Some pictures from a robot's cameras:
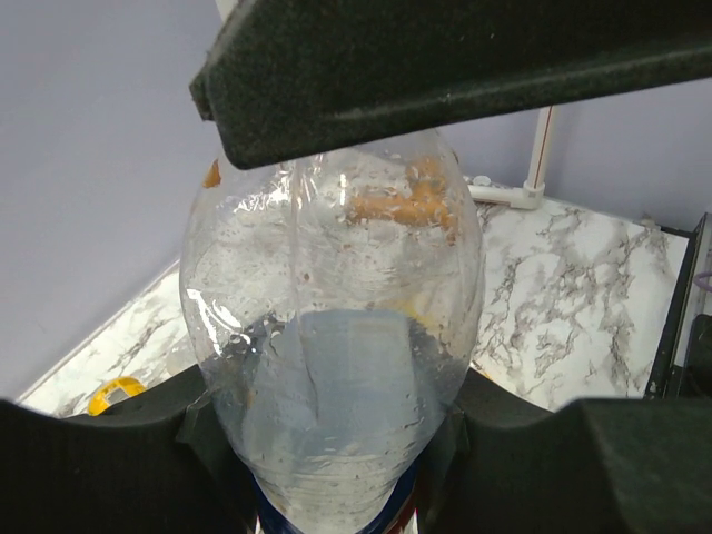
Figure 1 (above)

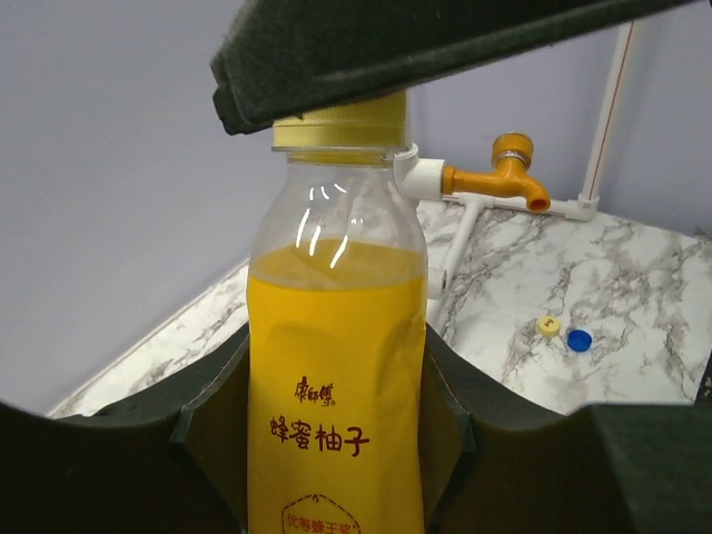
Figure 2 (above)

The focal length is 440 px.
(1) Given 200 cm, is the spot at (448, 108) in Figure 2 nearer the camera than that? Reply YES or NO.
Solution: YES
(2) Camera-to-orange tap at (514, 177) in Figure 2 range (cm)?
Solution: 39.3 cm
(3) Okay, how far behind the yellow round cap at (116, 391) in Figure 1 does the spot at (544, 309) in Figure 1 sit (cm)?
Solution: 8.3 cm
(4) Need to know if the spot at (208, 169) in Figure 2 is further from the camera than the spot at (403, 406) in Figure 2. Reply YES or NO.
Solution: YES
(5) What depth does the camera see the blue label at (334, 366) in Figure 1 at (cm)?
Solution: 7.7 cm
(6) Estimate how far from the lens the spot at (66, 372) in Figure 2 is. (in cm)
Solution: 65.6 cm
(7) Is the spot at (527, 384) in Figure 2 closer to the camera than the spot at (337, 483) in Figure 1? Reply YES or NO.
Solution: NO
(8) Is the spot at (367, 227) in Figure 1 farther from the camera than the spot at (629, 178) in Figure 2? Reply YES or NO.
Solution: NO
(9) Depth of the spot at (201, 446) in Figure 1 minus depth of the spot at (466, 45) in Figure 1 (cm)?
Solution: 2.2 cm
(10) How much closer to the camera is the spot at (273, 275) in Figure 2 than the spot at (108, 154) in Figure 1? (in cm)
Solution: 52.2 cm
